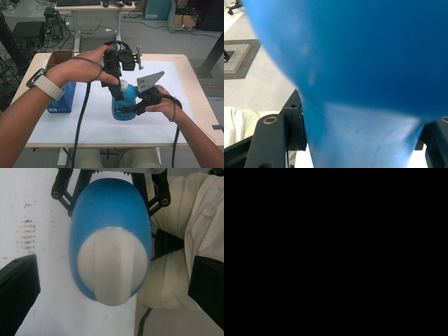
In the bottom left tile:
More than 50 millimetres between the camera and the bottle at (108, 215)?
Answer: Yep.
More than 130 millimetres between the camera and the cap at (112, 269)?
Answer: Nope.
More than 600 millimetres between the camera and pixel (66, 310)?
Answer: Nope.
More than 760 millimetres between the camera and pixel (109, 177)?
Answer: Nope.
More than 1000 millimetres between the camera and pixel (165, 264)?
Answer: Nope.
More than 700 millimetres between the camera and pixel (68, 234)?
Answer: Nope.
